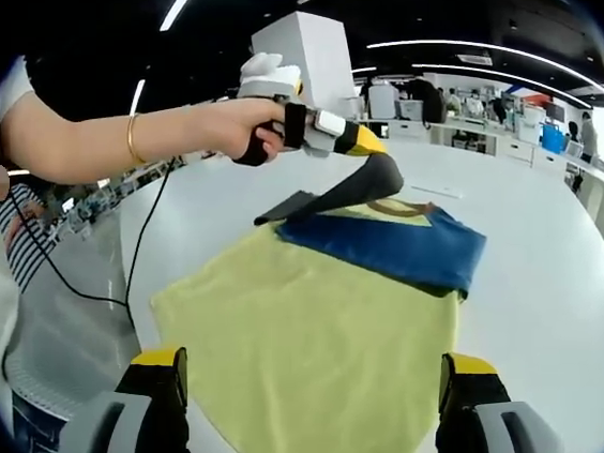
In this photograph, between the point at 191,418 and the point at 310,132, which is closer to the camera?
the point at 191,418

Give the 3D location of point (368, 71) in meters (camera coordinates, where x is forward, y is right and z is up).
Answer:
(5.263, 1.858, 4.572)

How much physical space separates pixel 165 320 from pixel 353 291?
0.799 ft

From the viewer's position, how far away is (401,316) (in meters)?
0.20

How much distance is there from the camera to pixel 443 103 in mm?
1755

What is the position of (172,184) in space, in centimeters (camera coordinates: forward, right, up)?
(105.7, -68.5, 23.5)

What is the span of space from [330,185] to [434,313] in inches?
15.83

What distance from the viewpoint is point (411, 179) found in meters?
0.51

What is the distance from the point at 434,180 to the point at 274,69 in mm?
455

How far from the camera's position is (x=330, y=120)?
21.4 cm

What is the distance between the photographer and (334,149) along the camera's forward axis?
0.25 meters

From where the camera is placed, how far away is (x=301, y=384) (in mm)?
154

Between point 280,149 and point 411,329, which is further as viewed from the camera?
point 280,149

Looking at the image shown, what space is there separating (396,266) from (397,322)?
0.265ft

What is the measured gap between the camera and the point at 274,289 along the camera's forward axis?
26.2 centimetres

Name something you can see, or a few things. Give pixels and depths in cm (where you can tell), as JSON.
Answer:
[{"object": "white bench", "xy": [537, 247]}, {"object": "yellow-and-blue cloth garment", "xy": [313, 322], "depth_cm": 21.1}]

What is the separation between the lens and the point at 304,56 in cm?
235.5

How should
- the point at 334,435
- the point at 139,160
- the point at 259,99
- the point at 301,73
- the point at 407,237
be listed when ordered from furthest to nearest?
the point at 301,73 > the point at 407,237 > the point at 259,99 > the point at 139,160 > the point at 334,435
